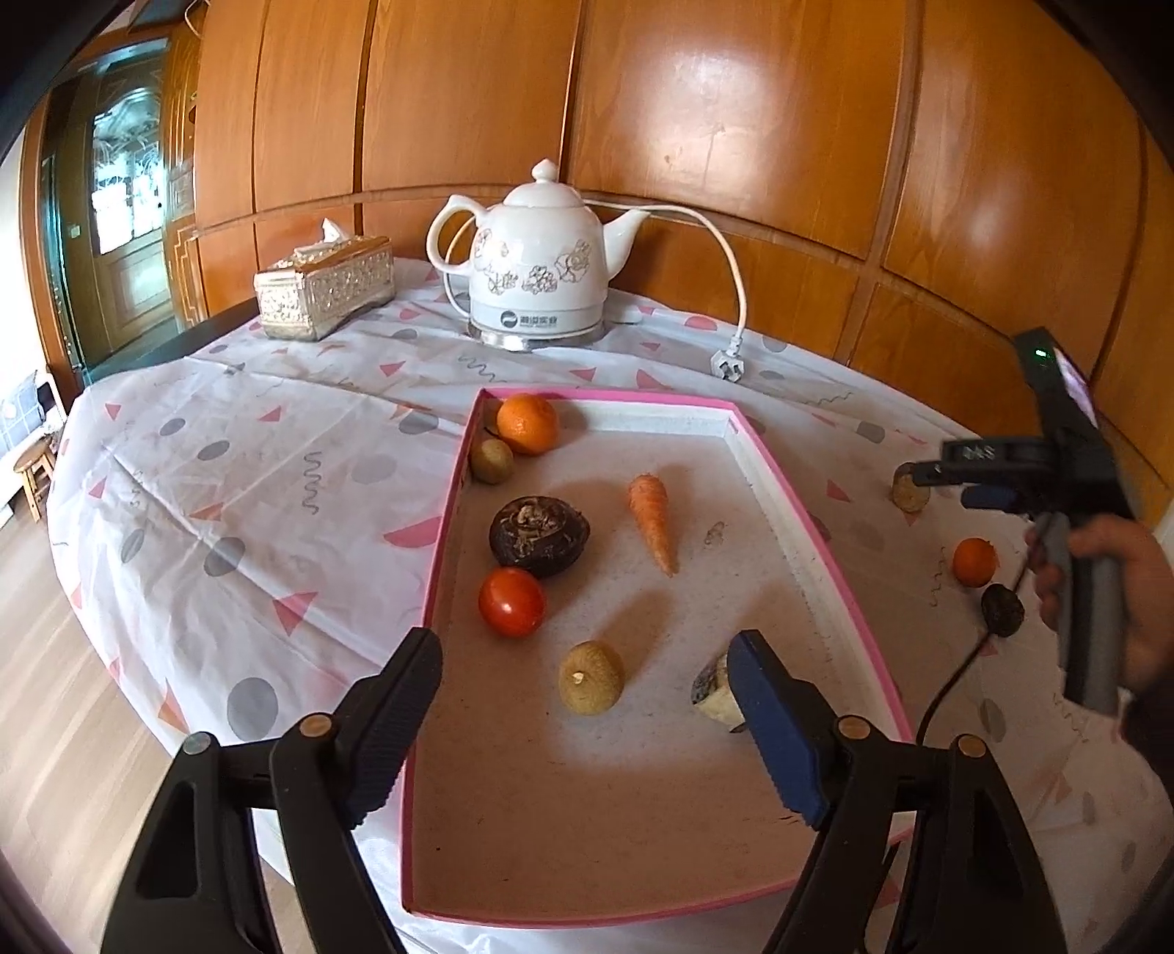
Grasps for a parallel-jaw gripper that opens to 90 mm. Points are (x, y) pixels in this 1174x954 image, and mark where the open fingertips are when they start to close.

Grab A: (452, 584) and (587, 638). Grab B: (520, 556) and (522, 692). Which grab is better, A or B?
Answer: B

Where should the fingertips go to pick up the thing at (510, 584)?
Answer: [[513, 683], [524, 562]]

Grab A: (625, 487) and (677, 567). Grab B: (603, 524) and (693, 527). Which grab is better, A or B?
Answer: B

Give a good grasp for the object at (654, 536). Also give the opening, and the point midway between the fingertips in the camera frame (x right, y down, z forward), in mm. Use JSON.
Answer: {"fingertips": [[612, 525], [685, 526]], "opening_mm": 41, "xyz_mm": [36, 8, 241]}

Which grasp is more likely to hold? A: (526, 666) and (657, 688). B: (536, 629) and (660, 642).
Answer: A

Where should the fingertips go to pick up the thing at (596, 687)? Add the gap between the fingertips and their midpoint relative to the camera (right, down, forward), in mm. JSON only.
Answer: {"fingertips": [[532, 675], [648, 700]], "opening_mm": 47, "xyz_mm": [3, 70, 168]}

